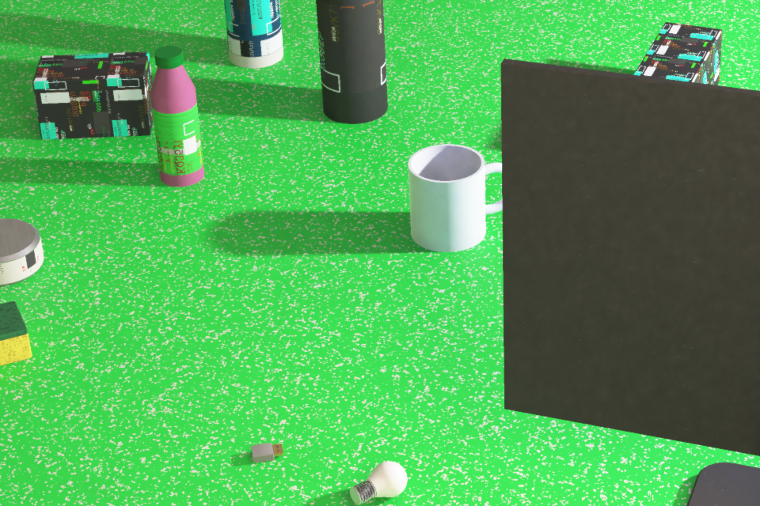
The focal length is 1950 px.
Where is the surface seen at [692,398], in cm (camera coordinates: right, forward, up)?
(25.1, 156.2, -11.7)

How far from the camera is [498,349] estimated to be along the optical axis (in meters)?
1.866

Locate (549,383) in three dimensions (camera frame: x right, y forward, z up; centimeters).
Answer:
(13.9, 160.5, -10.7)

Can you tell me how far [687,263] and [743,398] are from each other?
12.8 cm

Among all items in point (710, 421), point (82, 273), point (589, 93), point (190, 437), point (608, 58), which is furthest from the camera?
point (608, 58)

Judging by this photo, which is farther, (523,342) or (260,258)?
(260,258)

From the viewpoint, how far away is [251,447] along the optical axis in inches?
68.65

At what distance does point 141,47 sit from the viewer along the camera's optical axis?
2.444m

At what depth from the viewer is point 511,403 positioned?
5.348ft

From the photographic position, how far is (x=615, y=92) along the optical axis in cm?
143.9

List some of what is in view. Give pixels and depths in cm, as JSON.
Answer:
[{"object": "bulb", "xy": [381, 483], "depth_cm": 166.9}, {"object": "plug", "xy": [266, 451], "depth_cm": 173.7}]

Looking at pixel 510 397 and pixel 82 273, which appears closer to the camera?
pixel 510 397

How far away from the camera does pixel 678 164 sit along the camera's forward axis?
145.3 centimetres

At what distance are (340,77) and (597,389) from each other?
74.0 cm

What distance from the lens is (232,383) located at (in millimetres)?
1838

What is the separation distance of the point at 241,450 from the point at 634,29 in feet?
3.043

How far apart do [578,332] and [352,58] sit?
0.727 meters

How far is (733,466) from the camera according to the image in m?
1.688
